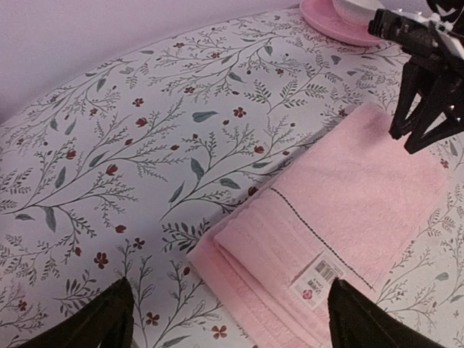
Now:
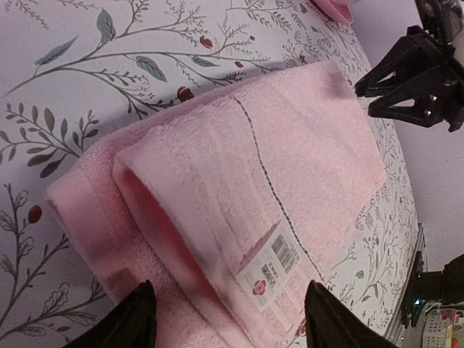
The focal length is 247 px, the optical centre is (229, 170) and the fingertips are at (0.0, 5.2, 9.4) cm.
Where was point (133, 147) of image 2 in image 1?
[220, 232]
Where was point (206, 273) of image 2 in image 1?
[266, 287]
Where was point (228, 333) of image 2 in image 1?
[290, 323]
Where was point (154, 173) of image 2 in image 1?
[229, 243]
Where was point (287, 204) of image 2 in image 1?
[328, 239]
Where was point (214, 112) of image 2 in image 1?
[258, 202]
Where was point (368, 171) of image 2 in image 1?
[425, 183]
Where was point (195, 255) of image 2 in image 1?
[259, 279]
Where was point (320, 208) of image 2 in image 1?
[364, 234]
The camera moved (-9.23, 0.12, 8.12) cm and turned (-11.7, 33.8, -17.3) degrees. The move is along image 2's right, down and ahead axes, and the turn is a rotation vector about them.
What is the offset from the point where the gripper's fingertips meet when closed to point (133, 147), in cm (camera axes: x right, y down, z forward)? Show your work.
Match in image 1: (220, 232)
Lens distortion: small
With the camera's turn undone = (220, 232) rotated by (11.7, -33.8, 17.3) degrees = (40, 156)
Parallax in x = 40 − 133 = -93 px
Pixels from centre = 40 − 229 = -189 px
Depth = (focal length × move right − pixels from centre × move ahead) ÷ parallax = (247 × (-9.23) − (-189) × 8.12) ÷ (-93) = (-2279.81 − (-1534.68)) ÷ (-93) = -745.13 ÷ (-93) = 8.0 cm
Right of the camera ≈ -3.3 cm
Down from the camera ≈ -0.8 cm
From the fingertips = (right, down, depth) − fingertips = (-3.3, -0.8, 8.0) − (0.0, 5.2, 9.4) = (-3.3, -6.0, -1.4) cm
Between the fingers? no
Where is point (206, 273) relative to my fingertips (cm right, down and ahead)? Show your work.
Match in image 1: (266, 287)
Lens distortion: significant, but it mostly cancels in the depth
With the camera's turn undone = (266, 287) rotated by (11.7, -33.8, 17.3) degrees = (84, 223)
Parallax in x = 84 − 206 = -122 px
Pixels from centre = 84 − 229 = -145 px
Depth = (focal length × move right − pixels from centre × move ahead) ÷ parallax = (247 × (-9.23) − (-145) × 8.12) ÷ (-122) = (-2279.81 − (-1177.4)) ÷ (-122) = -1102.41 ÷ (-122) = 9.0 cm
Right of the camera ≈ -0.9 cm
Down from the camera ≈ 4.0 cm
From the fingertips = (right, down, depth) − fingertips = (-0.9, 4.0, 9.0) − (0.0, 5.2, 9.4) = (-0.9, -1.2, -0.4) cm
Between the fingers? maybe
